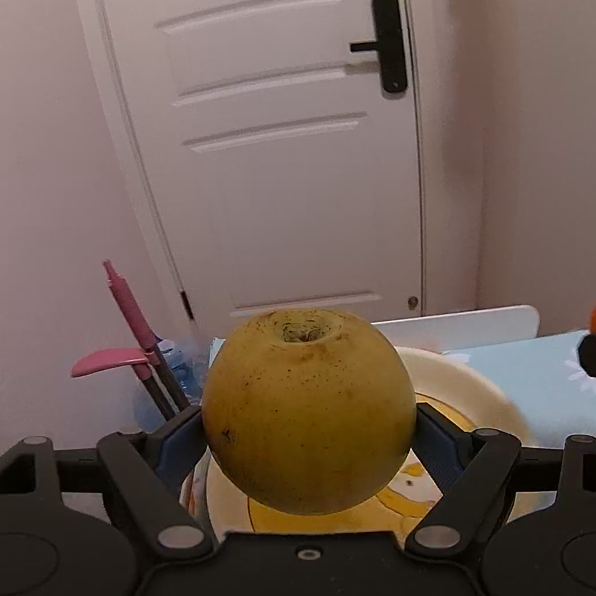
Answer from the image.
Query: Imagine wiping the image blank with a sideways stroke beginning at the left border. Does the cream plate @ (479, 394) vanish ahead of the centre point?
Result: no
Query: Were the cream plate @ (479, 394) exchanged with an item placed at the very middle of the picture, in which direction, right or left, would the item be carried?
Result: right
